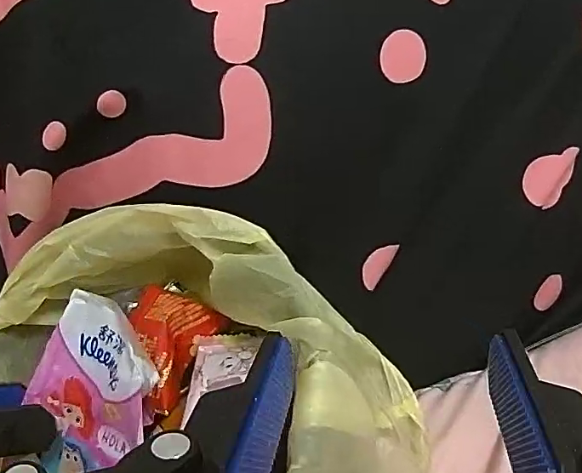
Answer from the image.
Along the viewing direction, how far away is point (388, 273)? I'd say 42.9cm.
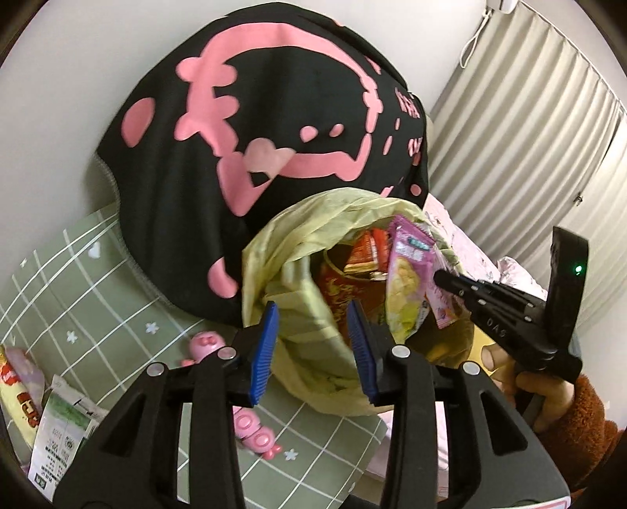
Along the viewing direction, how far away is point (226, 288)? I'd say 20.7cm.
